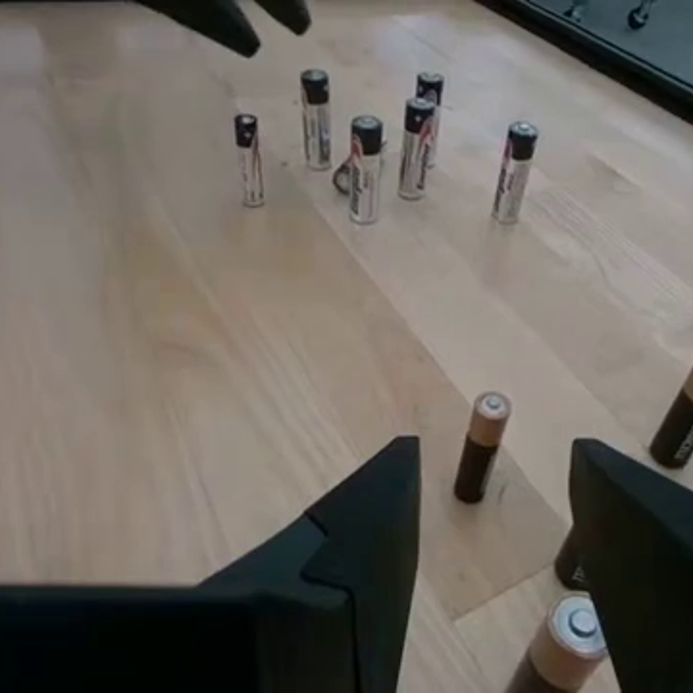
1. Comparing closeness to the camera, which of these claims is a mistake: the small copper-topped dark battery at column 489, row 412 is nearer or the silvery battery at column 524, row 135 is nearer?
the silvery battery is nearer
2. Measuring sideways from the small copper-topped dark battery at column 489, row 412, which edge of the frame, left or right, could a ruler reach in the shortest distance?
right
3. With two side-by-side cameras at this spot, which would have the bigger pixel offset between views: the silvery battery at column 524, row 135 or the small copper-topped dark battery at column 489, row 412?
the small copper-topped dark battery
